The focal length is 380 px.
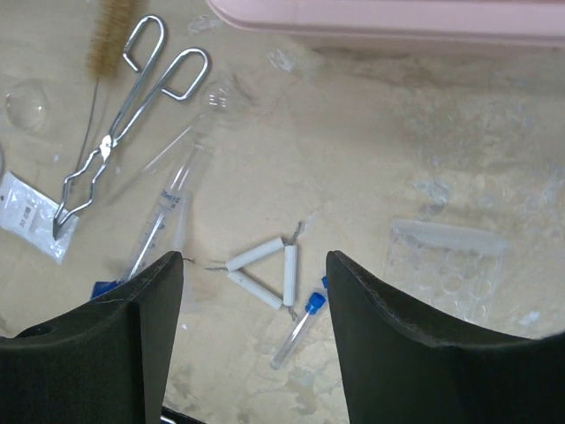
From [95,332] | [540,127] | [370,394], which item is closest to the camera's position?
[95,332]

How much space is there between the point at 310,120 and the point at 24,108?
0.287m

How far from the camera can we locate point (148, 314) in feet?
0.324

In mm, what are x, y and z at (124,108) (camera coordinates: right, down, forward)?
(-146, -96, 345)

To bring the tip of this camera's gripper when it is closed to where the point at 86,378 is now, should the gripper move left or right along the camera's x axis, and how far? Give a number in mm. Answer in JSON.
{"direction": "left", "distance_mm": 22}

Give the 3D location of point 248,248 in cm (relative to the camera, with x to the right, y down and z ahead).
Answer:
(-3.1, 3.3, 34.6)

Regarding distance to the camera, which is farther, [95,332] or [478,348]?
[95,332]

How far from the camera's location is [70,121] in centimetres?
36.0

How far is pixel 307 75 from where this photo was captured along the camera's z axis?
0.313 metres

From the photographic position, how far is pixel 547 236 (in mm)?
299

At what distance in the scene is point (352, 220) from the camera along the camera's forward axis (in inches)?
12.76

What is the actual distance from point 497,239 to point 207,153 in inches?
9.72

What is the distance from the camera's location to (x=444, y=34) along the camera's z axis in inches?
6.55

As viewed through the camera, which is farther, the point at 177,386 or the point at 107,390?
the point at 177,386

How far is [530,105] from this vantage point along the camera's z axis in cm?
28.8

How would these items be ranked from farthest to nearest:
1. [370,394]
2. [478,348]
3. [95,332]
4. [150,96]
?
[150,96] > [370,394] > [95,332] > [478,348]

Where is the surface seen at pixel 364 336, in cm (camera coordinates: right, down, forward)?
(2.0, 3.2, 9.8)

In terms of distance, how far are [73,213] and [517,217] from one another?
396 mm

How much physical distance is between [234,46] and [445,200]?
0.696 ft

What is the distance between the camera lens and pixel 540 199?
0.971 ft

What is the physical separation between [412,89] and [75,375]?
30.0 centimetres

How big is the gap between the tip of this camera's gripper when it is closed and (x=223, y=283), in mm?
217

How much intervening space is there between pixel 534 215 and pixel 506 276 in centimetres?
5.1

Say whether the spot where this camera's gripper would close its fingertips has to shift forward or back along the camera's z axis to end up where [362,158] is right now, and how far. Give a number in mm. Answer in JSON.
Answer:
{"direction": "forward", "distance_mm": 166}

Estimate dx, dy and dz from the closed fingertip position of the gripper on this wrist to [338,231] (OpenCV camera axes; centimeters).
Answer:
(5.8, -0.1, 17.9)

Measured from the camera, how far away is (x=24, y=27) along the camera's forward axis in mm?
353

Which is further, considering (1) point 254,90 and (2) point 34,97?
(2) point 34,97
